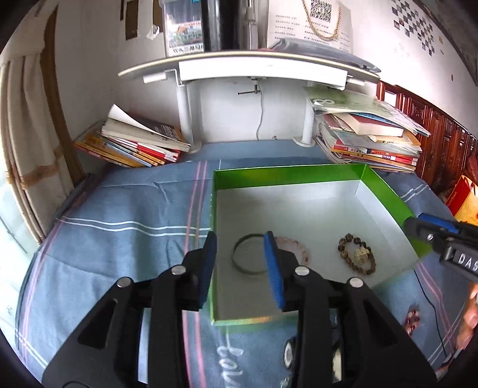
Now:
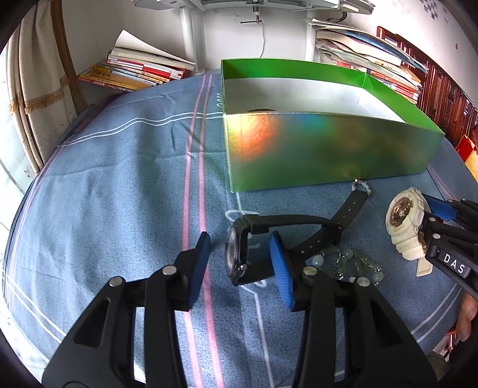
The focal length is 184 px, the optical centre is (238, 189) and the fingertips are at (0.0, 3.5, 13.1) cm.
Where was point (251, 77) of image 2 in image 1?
[244, 187]
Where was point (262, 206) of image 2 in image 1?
[246, 345]
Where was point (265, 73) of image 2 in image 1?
[259, 183]
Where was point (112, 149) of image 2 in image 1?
[111, 255]
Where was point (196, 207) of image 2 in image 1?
[194, 342]
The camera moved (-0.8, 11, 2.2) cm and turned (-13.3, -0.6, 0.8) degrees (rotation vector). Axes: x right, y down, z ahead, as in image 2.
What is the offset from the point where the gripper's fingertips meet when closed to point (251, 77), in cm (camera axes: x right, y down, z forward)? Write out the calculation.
Match in image 1: (244, 187)
Lens distortion: too large to triangulate
Depth by eye ≈ 25.4 cm
Right of the camera ≈ 2.0 cm
Down from the camera ≈ -17.9 cm
Offset = (right, down, depth) − fingertips = (2.0, -17.9, 25.4) − (0.0, 3.5, 13.1) = (2.0, -21.4, 12.3) cm
Between the fingers? no
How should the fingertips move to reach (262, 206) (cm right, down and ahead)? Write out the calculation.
Match in image 1: (246, 345)
Lens distortion: too large to triangulate
Depth by eye ≈ 14.9 cm
Right of the camera = (x − centre x) × depth ÷ focal length = (262 − 238) × 14.9 ÷ 184 = 1.9 cm
Down from the camera = (y − centre y) × depth ÷ focal length = (206 − 189) × 14.9 ÷ 184 = 1.4 cm
Offset = (right, down, depth) − fingertips = (1.9, 1.4, 14.9) − (0.0, 3.5, 13.1) = (1.9, -2.1, 1.8) cm
Between the fingers? no
